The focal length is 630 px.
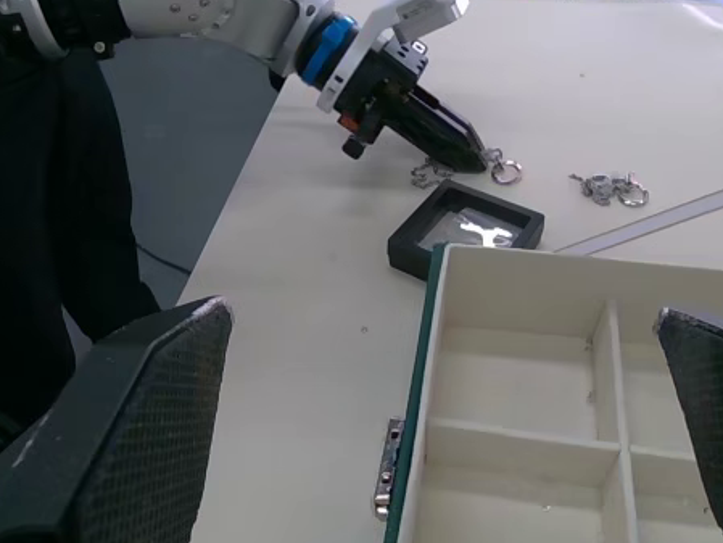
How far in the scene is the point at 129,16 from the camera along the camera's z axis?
0.360m

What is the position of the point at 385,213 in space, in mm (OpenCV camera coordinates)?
(15, -36, 397)

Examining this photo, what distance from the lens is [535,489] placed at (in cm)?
25.8

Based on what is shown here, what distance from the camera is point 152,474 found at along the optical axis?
0.072 meters

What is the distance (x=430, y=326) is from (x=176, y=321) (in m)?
0.179

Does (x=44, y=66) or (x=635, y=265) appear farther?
(x=44, y=66)

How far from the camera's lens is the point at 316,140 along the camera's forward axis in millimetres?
455

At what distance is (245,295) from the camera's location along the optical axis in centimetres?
35.5

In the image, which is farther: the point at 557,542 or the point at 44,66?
the point at 44,66

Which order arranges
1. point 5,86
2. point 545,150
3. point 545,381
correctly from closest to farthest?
1. point 545,381
2. point 5,86
3. point 545,150

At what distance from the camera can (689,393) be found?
0.090 m

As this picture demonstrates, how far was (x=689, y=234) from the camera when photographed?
37.1cm

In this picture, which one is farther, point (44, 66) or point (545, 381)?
point (44, 66)

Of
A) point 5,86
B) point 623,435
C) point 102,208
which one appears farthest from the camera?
point 102,208

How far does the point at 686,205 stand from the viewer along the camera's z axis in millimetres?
389

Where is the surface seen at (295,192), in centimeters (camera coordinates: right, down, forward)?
(-4.3, -5.1, 41.5)

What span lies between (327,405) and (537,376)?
101 millimetres

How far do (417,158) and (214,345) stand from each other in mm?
356

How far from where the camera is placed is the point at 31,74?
1.262 feet

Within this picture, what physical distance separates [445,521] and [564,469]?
53mm

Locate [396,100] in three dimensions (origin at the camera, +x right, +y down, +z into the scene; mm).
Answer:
(22, -105, 390)

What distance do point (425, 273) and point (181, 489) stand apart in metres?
0.277

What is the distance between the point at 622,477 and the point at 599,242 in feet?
0.570
